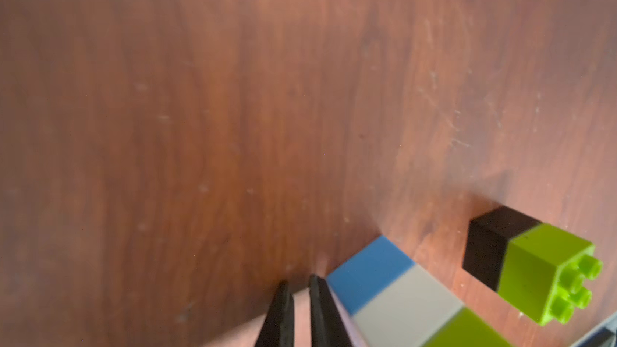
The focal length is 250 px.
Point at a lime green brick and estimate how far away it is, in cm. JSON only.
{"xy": [548, 260], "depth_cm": 11.0}
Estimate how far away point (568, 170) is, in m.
0.16
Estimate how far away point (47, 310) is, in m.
0.07
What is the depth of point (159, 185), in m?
0.07
